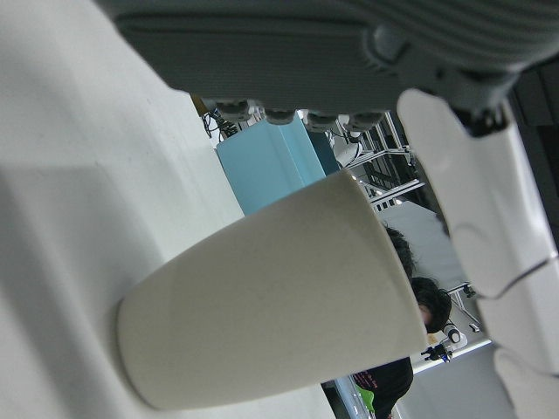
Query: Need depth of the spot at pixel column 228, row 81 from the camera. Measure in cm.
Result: 8.7 centimeters, roughly.
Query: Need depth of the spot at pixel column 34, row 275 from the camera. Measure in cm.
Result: 13.0 centimeters, roughly.
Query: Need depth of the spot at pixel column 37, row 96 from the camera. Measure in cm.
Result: 17.5 centimeters, roughly.
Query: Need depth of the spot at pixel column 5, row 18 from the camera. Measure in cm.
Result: 17.5 centimeters, roughly.
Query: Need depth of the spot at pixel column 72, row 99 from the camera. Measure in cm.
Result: 20.3 centimeters, roughly.
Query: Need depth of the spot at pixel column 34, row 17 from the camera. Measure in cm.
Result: 20.0 centimeters, roughly.
